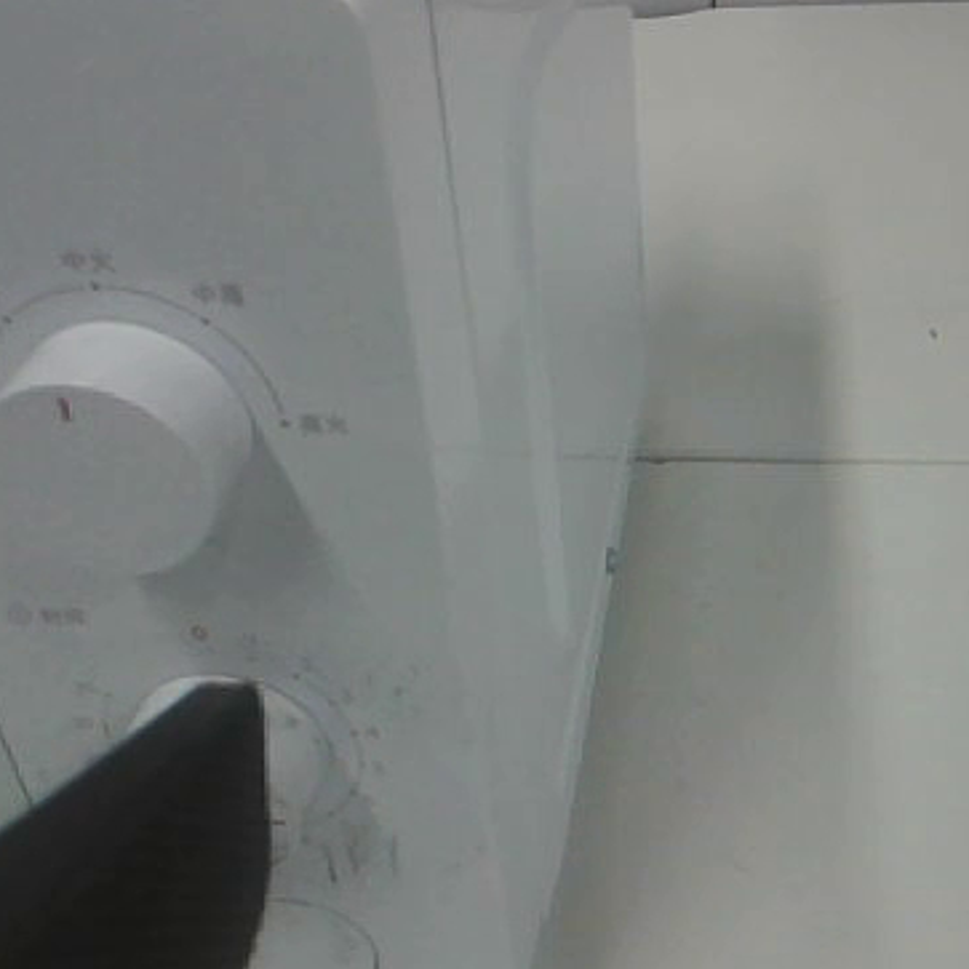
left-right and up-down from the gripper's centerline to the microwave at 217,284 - 6.2 centimetres to the left, then 2.1 centimetres up
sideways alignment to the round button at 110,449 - 7.8 centimetres to the left
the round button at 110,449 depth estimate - 19.8 centimetres
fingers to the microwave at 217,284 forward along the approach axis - 9.4 centimetres
